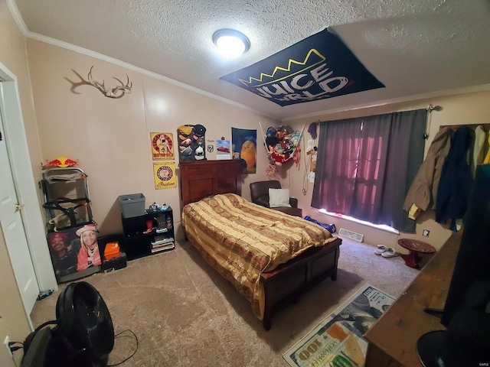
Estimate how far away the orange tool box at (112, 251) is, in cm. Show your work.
Opposite edges: (112, 241), (112, 259)
True span ≈ 22.7 cm
Span in pixels = 259 − 241 = 18 px
Focal length ≈ 190 px
Depth = focal length × true span / span in pixels = 190 × 22.7 / 18 = 239.6 cm
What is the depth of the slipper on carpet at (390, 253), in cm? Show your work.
Opposite edges: (381, 256), (398, 252)
True span ≈ 24.2 cm
Span in pixels = √((398 − 381)² + (256 − 252)²) = 17 px
Depth = focal length × true span / span in pixels = 190 × 24.2 / 17 = 270.5 cm
